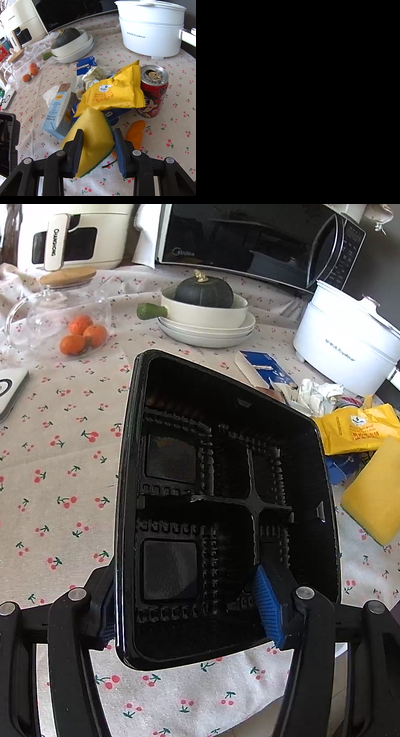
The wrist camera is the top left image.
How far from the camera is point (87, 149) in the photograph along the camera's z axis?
0.106 metres

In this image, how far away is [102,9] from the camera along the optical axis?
13.89 inches

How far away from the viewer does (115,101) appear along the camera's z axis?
0.140 metres

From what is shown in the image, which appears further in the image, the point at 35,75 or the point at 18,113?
the point at 35,75

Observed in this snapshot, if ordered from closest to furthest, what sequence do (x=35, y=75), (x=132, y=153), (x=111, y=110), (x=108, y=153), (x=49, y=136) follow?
(x=132, y=153)
(x=108, y=153)
(x=111, y=110)
(x=49, y=136)
(x=35, y=75)

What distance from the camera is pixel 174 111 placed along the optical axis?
18.2 centimetres

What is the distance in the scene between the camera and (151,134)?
0.169 metres

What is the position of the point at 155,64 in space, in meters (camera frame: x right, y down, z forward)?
(0.168, -0.100, 0.282)

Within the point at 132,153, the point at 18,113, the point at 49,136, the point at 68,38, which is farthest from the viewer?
the point at 68,38

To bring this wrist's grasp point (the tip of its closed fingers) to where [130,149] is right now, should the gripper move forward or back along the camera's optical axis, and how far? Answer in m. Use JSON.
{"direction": "back", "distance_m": 0.046}

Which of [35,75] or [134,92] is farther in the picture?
[35,75]

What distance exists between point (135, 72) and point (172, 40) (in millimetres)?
228

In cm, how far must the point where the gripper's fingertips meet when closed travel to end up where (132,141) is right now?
5.7

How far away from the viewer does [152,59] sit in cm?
30.0

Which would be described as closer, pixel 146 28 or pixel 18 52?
pixel 146 28

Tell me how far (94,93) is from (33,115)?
0.219m

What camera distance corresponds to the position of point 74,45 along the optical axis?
1.109 feet

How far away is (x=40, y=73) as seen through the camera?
0.415 meters

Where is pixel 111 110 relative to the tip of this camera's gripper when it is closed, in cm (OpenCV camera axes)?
(2.2, -1.8, 6.6)

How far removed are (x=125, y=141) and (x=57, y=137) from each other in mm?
168

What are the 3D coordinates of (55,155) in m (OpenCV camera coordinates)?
(-0.033, 0.043, 0.071)

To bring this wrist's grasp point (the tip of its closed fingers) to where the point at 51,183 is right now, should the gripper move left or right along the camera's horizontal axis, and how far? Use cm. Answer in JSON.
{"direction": "left", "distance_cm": 2.9}

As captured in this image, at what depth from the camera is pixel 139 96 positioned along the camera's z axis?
0.397 ft

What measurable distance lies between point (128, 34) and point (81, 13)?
0.236 metres

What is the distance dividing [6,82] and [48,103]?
20.21 inches

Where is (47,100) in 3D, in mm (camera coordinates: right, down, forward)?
(-132, 6, 265)

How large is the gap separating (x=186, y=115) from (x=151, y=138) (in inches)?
3.71
